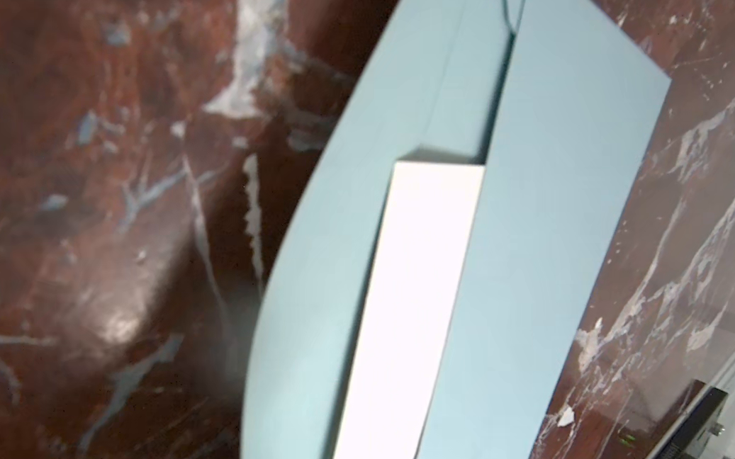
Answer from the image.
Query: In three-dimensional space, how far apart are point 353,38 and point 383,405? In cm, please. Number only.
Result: 7.6
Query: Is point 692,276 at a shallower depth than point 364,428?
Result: No
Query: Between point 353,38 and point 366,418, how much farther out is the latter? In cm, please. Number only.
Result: 2.8
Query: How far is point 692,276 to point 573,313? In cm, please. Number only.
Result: 14.4
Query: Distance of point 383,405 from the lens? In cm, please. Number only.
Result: 11.4
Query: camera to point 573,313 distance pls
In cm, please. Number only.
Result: 18.5
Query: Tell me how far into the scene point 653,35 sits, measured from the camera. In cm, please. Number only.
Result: 16.3
